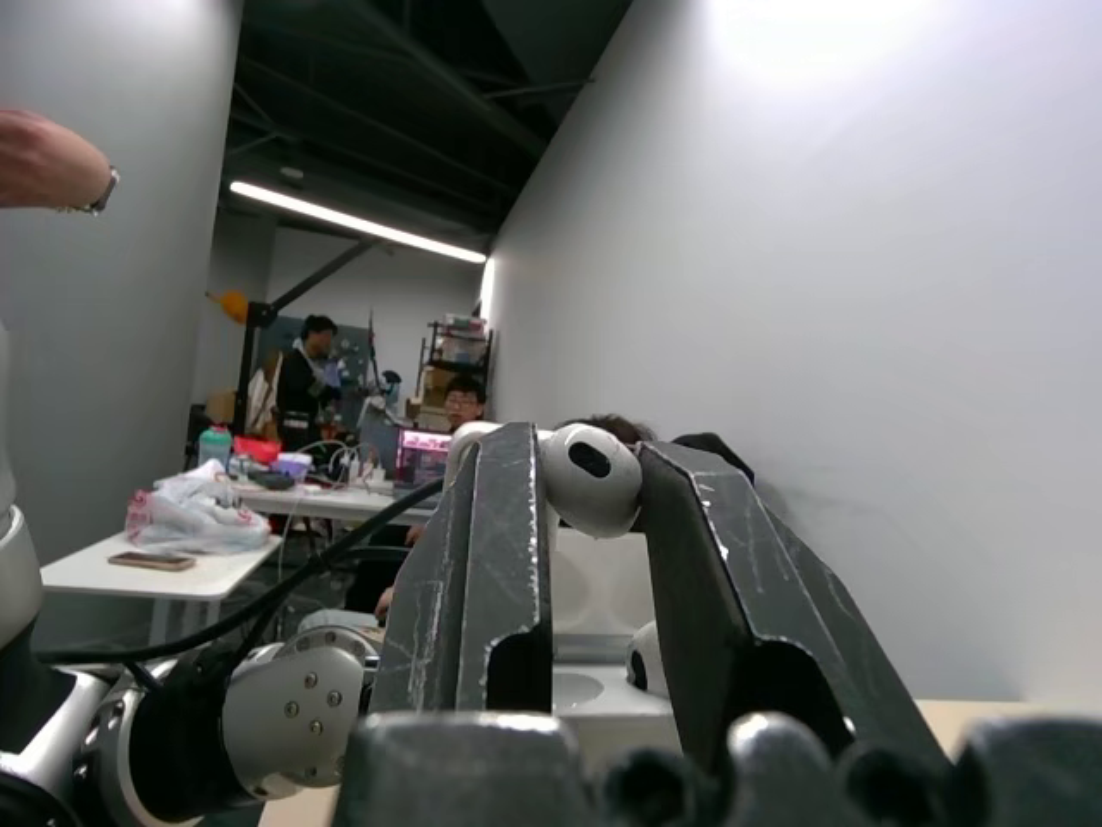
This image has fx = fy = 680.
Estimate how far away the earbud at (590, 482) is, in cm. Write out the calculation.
Actual span ≈ 1.6 cm
Edges: (590, 426), (590, 534)
Apparent span = 534 - 426 = 108 px
Depth = focal length · actual span / apparent span = 680 · 1.6 / 108 = 10.1 cm
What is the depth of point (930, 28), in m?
1.06
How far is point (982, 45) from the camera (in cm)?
94.7
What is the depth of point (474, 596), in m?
0.06
